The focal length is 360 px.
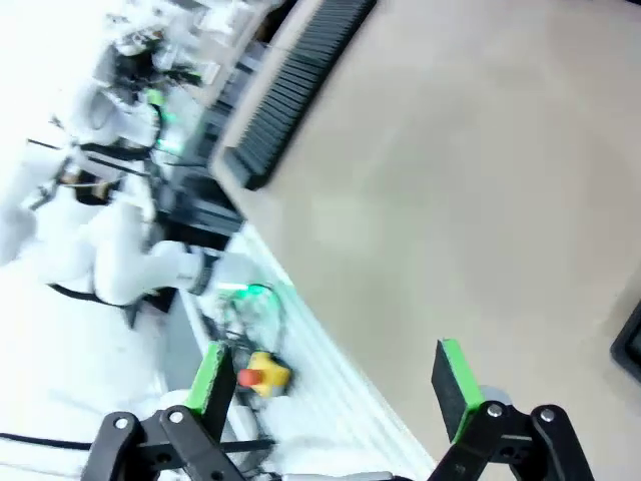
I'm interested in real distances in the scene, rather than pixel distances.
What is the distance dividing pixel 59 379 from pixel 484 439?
3035 mm

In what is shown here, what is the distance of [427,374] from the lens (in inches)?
14.72

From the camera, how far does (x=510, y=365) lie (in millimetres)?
307

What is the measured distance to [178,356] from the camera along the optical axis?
1.08 m

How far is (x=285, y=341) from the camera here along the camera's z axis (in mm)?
798

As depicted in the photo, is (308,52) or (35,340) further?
(35,340)

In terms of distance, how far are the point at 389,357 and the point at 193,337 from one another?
2.548 ft

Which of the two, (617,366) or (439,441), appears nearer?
(617,366)

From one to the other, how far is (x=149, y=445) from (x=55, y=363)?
3.07 m

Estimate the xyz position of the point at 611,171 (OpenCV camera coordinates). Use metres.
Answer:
(0.281, -0.075, 0.264)

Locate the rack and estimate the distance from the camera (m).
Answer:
(300, 80), 0.662 m

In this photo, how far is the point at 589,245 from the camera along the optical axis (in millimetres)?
273

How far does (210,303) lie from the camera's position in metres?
0.89

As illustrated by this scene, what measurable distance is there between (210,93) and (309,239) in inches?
54.10

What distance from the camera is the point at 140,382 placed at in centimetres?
257.1

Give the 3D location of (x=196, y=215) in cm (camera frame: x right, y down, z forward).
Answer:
(-76.1, -19.8, 209.8)

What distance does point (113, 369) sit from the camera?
2521 mm

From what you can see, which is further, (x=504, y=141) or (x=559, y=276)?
(x=504, y=141)
